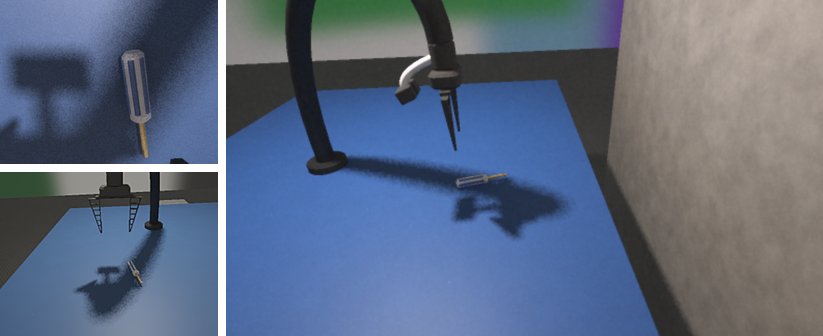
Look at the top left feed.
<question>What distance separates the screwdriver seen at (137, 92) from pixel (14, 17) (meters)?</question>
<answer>around 0.128 meters</answer>
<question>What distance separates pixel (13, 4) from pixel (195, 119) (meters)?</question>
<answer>around 0.211 meters</answer>
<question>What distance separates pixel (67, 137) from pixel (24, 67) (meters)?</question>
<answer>around 0.087 meters</answer>
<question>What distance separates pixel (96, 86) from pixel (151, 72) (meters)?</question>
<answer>around 0.055 meters</answer>
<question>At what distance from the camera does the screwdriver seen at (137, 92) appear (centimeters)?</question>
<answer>around 22.1 centimeters</answer>
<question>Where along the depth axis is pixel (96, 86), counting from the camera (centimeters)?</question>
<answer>around 23.8 centimeters</answer>
